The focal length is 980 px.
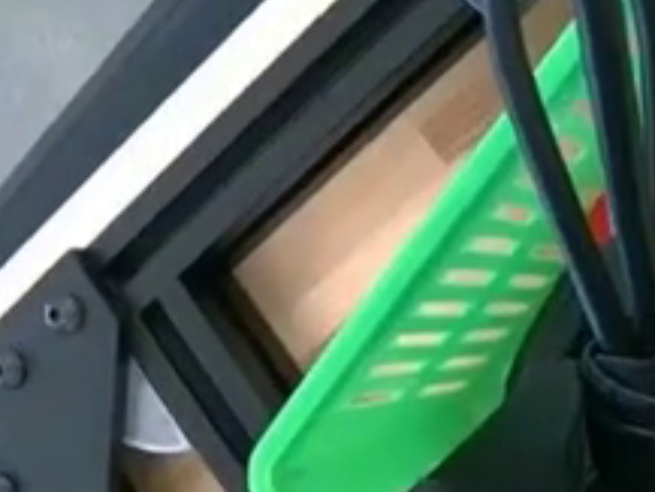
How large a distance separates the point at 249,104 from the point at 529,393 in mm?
130

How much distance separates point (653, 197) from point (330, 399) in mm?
84

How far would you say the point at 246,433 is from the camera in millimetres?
218

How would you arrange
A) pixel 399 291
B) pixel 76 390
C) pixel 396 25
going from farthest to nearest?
pixel 76 390
pixel 396 25
pixel 399 291

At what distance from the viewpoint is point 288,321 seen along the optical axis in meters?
0.228

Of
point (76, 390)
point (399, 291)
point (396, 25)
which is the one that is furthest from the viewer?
point (76, 390)

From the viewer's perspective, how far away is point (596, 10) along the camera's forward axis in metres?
0.084

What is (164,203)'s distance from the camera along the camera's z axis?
0.723ft

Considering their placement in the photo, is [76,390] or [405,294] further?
[76,390]

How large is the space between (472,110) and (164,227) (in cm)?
7.1

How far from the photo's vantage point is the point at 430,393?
0.613 feet

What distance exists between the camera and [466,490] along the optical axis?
0.240ft

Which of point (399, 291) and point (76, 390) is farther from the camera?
point (76, 390)

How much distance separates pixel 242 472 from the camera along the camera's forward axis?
21.3 cm

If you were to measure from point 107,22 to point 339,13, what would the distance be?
117.3cm

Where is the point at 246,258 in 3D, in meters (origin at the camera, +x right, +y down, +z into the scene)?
(-0.017, 0.003, 0.231)

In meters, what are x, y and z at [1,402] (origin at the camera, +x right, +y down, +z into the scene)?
(-0.070, 0.035, 0.240)

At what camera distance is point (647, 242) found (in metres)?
0.091

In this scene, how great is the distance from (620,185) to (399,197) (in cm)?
12.3

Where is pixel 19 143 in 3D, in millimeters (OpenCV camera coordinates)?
(-385, -134, 1399)

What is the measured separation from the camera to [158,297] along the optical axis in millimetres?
223

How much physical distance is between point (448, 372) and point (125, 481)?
0.095 metres
